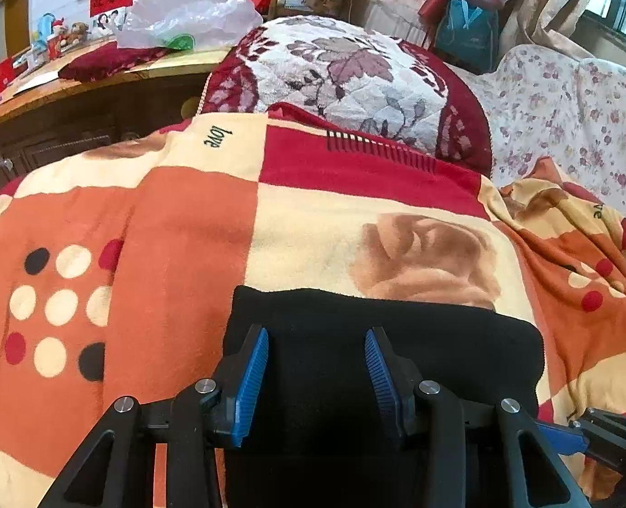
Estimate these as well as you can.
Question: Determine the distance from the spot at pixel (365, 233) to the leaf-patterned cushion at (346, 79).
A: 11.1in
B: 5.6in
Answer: A

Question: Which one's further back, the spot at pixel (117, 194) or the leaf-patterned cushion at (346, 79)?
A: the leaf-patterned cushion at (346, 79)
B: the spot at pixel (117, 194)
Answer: A

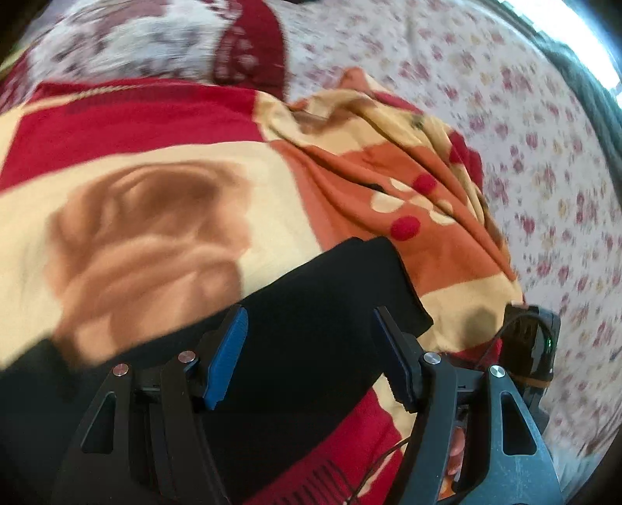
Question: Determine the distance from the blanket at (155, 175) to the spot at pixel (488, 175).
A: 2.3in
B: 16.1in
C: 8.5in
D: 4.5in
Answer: B

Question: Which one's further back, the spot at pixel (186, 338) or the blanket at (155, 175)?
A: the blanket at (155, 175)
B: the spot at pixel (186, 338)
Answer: A

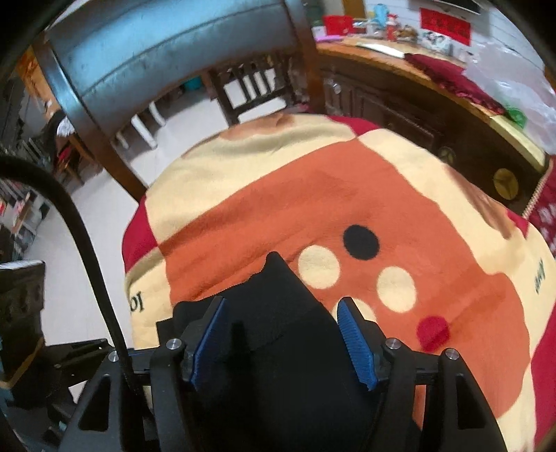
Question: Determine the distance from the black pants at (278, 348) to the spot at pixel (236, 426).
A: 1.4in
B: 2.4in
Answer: B

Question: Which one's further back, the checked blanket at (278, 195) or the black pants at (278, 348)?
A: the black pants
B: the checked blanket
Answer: B

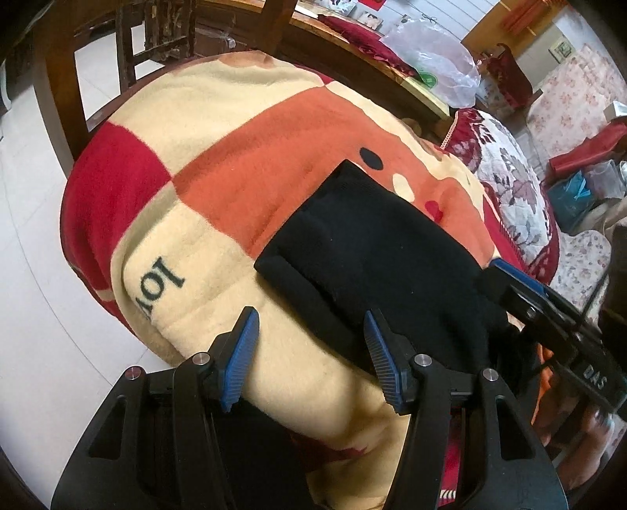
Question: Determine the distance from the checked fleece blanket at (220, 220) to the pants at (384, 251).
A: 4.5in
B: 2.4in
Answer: A

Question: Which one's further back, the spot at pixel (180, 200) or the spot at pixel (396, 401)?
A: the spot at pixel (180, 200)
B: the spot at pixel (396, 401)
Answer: A

